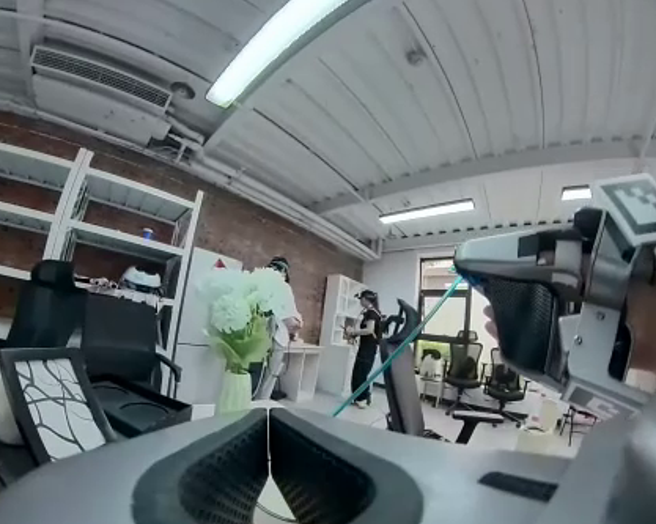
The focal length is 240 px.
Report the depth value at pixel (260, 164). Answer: 2.818 m.
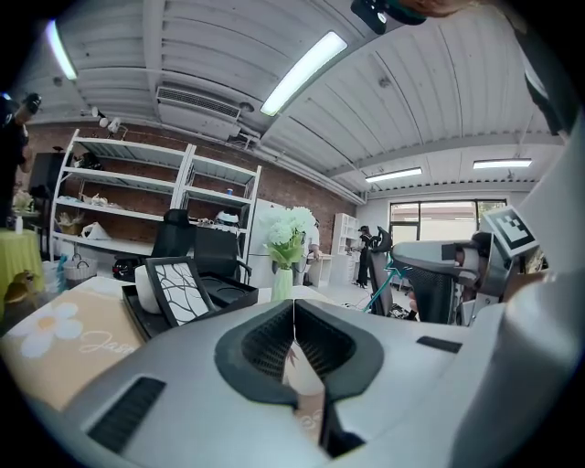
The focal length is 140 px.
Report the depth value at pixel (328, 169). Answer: 3.302 m.
